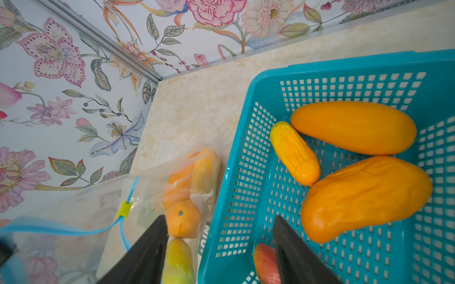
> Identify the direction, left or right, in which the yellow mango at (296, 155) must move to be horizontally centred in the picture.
left
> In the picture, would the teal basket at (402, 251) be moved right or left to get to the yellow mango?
left
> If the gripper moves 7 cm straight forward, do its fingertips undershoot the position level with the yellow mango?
Yes.
